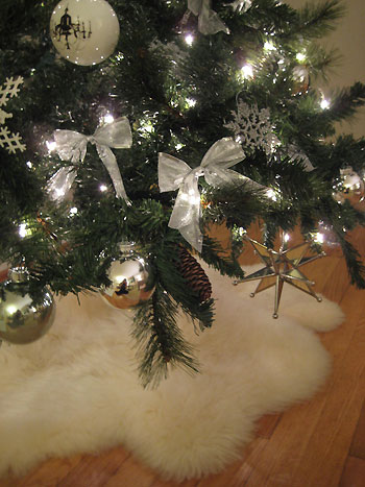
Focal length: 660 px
max dimension of the white snowflake ornament at pixel (253, 128) (mm): 91
the round silver bauble at pixel (129, 279)_width (mm): 86
nearer the camera, the white snowflake ornament at pixel (253, 128) or the round silver bauble at pixel (129, 279): round silver bauble
distance from camera to the pine cone (mm): 908
measured depth of the silver bow at pixel (190, 184) (mm): 919
